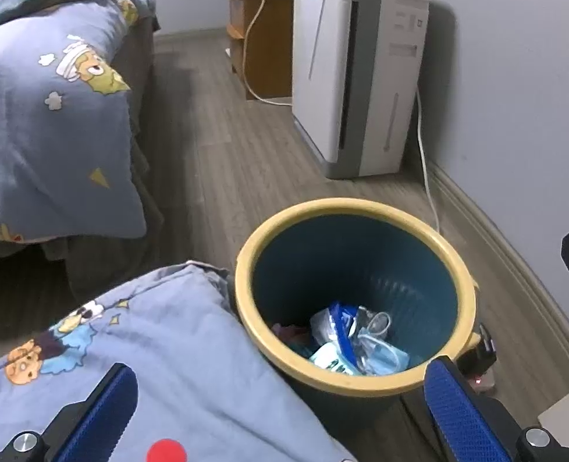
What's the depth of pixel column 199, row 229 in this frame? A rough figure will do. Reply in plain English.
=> I'd estimate 32 in.
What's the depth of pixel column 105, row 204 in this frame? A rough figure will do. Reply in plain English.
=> I'd estimate 20 in.
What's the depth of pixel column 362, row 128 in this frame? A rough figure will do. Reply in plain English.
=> I'd estimate 35 in.
